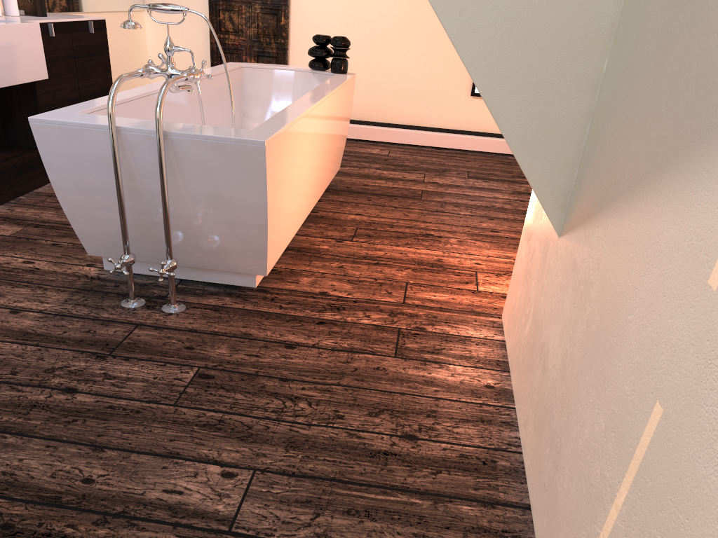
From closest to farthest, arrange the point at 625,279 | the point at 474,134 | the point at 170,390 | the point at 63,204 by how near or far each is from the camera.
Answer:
the point at 625,279 → the point at 170,390 → the point at 63,204 → the point at 474,134

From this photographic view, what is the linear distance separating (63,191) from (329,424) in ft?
4.28

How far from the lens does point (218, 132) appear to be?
204 centimetres

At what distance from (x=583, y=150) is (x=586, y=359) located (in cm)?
57

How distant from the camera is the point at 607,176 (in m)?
1.29

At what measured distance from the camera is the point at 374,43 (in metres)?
5.04

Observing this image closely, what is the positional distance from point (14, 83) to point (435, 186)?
8.03ft

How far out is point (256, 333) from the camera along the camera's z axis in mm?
2193

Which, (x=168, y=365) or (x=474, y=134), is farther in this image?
(x=474, y=134)

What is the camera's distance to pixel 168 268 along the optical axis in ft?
7.12

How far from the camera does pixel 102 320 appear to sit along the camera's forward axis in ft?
7.20

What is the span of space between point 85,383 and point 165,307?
501mm

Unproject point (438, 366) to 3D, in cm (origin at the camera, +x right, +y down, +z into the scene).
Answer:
(27, 24, 208)

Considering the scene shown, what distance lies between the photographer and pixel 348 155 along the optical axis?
4719 mm

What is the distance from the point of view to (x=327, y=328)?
2.26m

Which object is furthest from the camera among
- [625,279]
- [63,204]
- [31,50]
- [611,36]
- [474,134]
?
[474,134]

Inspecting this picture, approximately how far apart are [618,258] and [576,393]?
31cm

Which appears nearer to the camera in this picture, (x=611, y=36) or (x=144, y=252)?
(x=611, y=36)

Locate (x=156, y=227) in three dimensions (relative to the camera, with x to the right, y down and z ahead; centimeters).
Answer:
(-74, -24, 229)

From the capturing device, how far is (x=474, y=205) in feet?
12.3

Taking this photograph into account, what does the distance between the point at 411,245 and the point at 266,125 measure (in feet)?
3.64

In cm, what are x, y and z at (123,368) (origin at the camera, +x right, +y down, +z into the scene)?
(-74, 23, 194)

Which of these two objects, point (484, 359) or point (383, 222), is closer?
point (484, 359)
